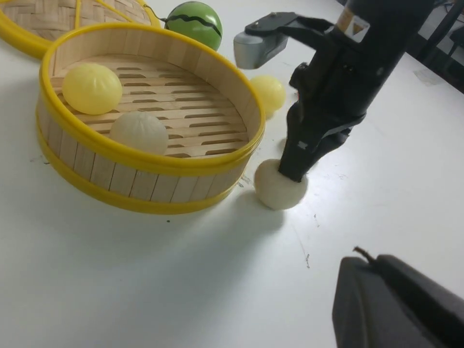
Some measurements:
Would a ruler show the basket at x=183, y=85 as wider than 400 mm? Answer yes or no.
no

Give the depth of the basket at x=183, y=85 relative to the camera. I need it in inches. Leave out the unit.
19.9

